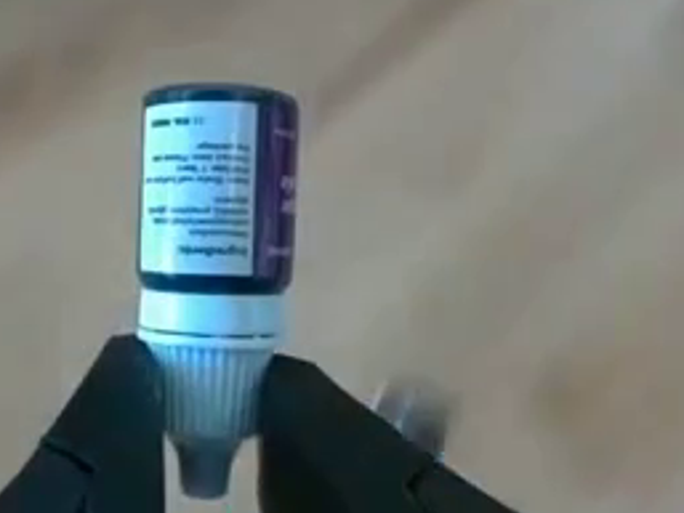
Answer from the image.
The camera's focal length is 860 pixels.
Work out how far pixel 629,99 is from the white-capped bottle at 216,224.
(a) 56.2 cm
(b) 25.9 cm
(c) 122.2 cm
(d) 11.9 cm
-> (b)
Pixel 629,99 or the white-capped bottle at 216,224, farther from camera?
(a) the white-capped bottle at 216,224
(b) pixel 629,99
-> (b)
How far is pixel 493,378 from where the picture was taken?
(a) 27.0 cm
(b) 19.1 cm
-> (a)
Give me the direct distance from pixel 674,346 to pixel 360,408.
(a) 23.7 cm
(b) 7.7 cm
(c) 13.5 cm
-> (a)
